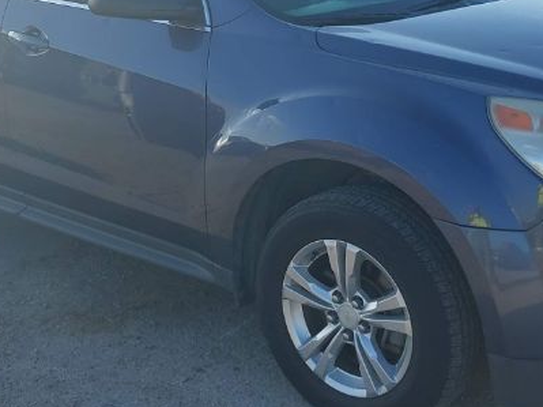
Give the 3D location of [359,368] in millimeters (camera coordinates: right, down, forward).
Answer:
(297, 548, 3110)

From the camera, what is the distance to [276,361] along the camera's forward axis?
11.1ft

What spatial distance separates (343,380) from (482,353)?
52 centimetres

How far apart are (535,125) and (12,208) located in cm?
256

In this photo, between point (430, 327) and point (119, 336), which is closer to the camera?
point (430, 327)

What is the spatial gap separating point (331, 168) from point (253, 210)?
0.39m

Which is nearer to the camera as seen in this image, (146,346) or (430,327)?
(430,327)

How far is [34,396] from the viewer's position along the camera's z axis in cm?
350

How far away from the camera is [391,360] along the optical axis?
3.07 meters

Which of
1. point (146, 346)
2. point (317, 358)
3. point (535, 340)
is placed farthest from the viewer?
point (146, 346)

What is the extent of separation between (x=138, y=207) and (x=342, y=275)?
0.99 meters

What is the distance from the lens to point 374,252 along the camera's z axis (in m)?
2.87

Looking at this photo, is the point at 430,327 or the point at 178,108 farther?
the point at 178,108

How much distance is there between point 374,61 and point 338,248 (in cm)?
61

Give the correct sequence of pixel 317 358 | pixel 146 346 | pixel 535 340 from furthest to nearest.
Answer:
pixel 146 346 → pixel 317 358 → pixel 535 340

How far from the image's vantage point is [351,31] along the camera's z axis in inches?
121

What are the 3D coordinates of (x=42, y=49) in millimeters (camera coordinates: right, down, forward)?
(-921, -624, 3806)

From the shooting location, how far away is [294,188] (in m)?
3.31

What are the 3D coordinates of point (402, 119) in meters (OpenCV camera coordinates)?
(0.39, -0.25, 2.76)

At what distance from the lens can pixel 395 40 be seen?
2977mm

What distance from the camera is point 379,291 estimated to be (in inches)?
119

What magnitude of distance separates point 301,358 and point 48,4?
5.91 feet

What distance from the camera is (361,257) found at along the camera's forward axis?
2.96 m
